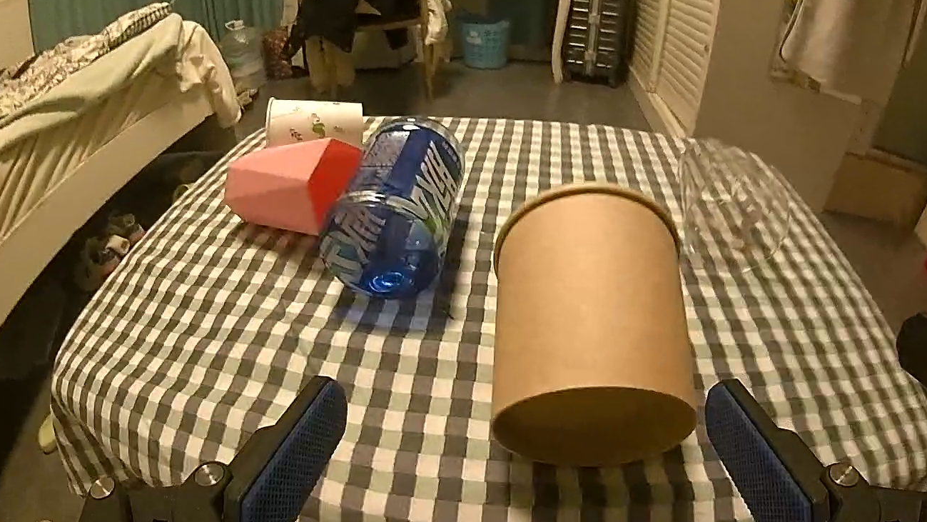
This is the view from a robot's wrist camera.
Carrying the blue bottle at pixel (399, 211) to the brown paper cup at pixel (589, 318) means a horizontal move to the right in the frame.
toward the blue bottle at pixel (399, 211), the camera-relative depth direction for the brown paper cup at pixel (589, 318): farther
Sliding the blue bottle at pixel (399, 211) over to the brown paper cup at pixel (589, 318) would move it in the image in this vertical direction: down.
